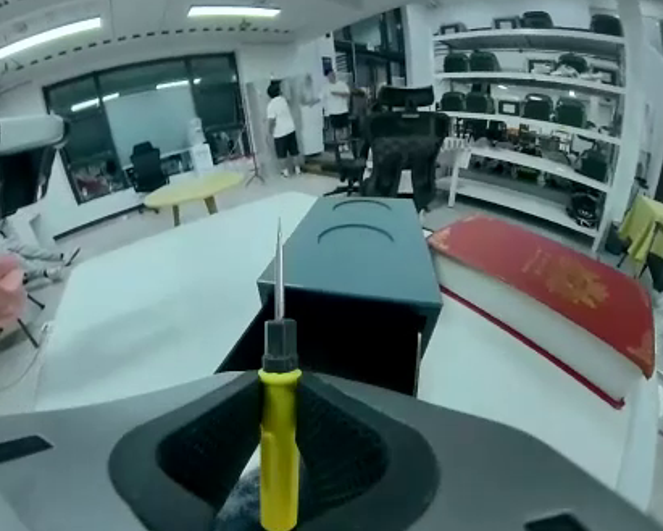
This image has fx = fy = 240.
How far away from the viewer does point (113, 150) sit?
2.87 metres.

Give me the depth of point (292, 257).
0.24 metres.

The container located at (365, 275) — depth?
0.21 metres.

Range to point (102, 189)?
2.92 metres.

Depth estimate for point (467, 330), please.
0.26 metres.

For this image, is the camera closer to point (134, 44) or not, when compared with point (399, 194)? Yes or no?
No.

How far back from the lens is point (249, 54)?
3.57 metres.

